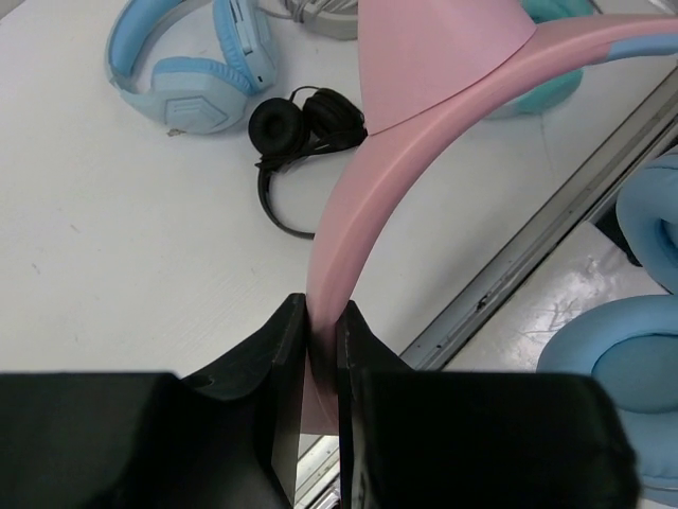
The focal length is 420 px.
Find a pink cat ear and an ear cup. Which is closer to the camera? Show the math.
Pink cat ear: at (427, 50), depth ≈ 10.1 cm
Ear cup: at (279, 129), depth ≈ 47.3 cm
Depths: 10.1 < 47.3
Closer: pink cat ear
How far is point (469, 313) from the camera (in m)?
0.465
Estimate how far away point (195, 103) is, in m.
0.440
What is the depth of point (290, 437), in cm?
10.3
